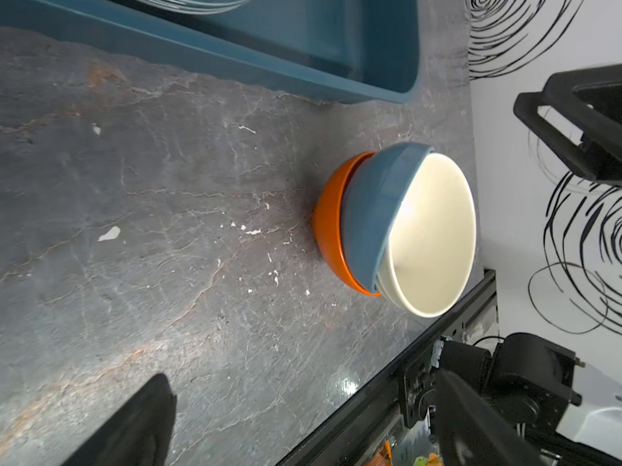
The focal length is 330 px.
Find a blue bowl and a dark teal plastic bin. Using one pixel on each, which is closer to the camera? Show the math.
Blue bowl: pixel (382, 178), depth ≈ 22.5 cm
Dark teal plastic bin: pixel (323, 39), depth ≈ 31.7 cm
Comparison: 22.5 < 31.7
Answer: blue bowl
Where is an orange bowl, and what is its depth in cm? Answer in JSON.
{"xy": [326, 217], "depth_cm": 25.6}
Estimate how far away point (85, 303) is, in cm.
17.4
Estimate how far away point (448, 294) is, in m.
0.265
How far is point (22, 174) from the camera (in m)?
0.158
